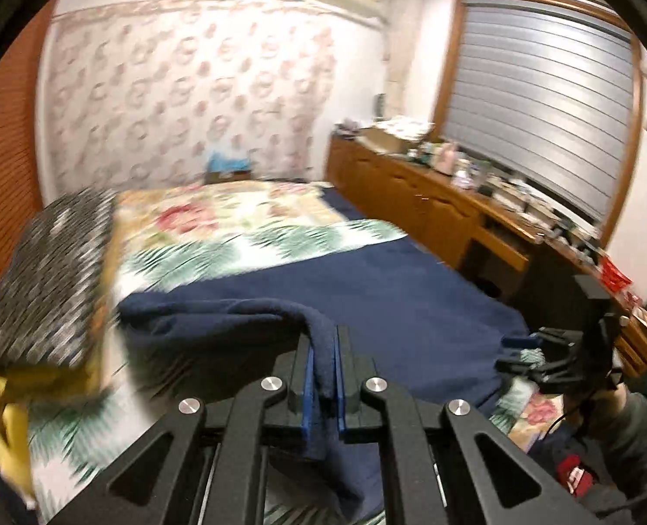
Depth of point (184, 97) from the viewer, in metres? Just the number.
1.42
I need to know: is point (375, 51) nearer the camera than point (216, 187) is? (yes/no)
no
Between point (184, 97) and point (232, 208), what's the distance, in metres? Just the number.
1.10
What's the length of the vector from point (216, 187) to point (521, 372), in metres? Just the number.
1.41
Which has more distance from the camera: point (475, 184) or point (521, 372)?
point (475, 184)
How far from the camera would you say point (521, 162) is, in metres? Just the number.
1.27
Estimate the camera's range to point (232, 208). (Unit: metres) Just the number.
1.13
